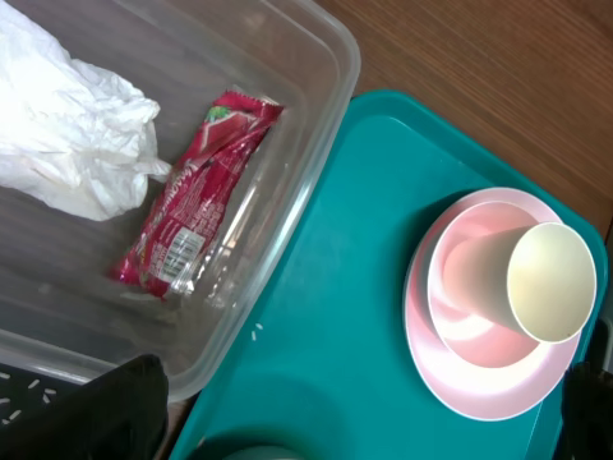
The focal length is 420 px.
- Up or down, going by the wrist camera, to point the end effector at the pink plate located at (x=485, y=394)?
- Down
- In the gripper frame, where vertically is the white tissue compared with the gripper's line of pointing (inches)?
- Up 1.1 inches
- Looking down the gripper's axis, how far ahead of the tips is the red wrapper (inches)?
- Roughly 5.9 inches
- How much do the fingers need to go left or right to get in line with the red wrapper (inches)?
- Left 4.2 inches
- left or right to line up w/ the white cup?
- Right
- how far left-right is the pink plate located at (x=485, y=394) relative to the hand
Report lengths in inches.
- Right 3.9 inches
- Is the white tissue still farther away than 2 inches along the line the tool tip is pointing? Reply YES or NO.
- YES
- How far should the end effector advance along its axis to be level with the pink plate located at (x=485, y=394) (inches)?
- Roughly 7.0 inches
